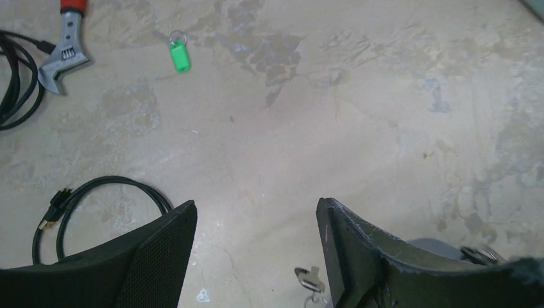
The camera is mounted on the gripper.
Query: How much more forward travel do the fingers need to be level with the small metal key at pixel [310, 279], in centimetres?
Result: approximately 4 centimetres
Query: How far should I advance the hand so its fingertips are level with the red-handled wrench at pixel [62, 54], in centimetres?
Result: approximately 28 centimetres
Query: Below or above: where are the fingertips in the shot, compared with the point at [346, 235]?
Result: above
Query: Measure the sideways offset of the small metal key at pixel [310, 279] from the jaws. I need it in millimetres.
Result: 52 millimetres to the right
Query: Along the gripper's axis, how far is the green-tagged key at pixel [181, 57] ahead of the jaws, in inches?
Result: approximately 11 inches
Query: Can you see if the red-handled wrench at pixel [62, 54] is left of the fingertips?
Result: yes
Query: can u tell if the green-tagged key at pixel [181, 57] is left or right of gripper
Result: left
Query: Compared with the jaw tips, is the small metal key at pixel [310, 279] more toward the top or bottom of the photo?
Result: bottom
